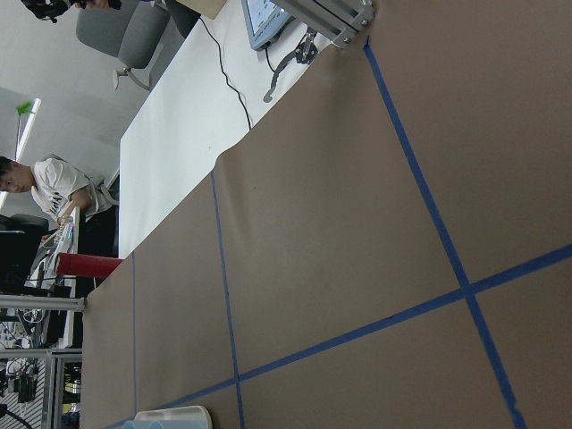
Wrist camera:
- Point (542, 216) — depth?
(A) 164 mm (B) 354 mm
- (B) 354 mm
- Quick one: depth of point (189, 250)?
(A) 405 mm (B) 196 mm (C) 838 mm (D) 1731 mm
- (C) 838 mm
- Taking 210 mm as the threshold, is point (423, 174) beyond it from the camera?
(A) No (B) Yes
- (B) Yes
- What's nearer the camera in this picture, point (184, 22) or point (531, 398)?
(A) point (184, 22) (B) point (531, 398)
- (B) point (531, 398)
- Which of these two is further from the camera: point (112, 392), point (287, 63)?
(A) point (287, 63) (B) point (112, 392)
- (B) point (112, 392)
